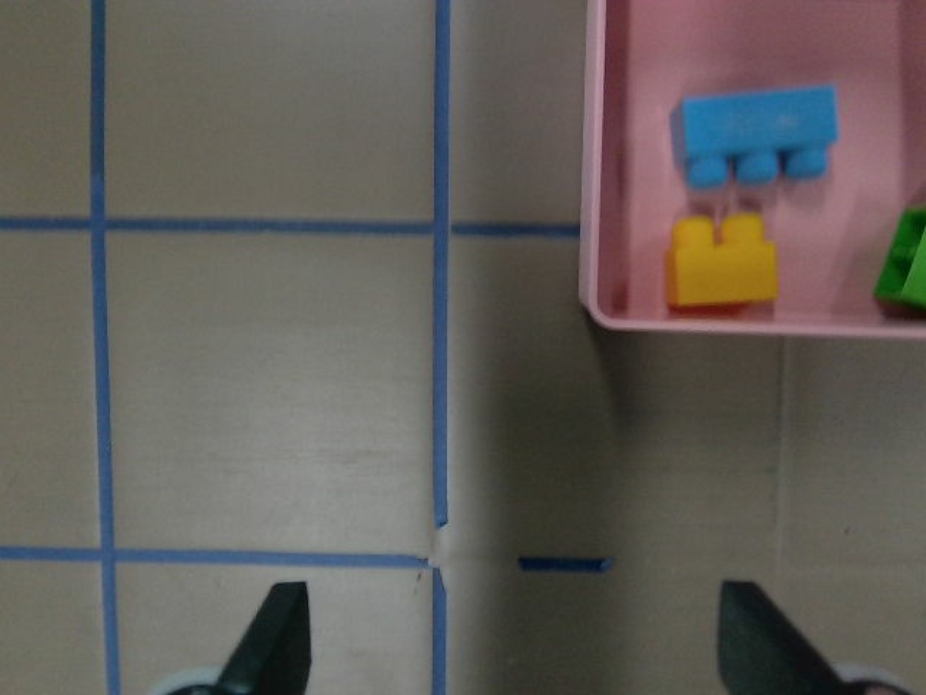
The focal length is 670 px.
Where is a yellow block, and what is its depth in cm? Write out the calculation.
Pixel: (734, 271)
Endpoints: (666, 262), (774, 256)
Size in pixels = sqrt((774 - 666)^2 + (262 - 256)^2) = 108 px
Physical size ≈ 6.7 cm
Distance = focal length * physical size / size in pixels = 670 * 6.7 / 108 = 41.6 cm
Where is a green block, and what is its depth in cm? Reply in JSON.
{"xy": [902, 283], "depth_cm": 44.8}
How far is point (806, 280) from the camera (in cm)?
45.9
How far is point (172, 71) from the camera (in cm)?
46.1
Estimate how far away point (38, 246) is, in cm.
47.3
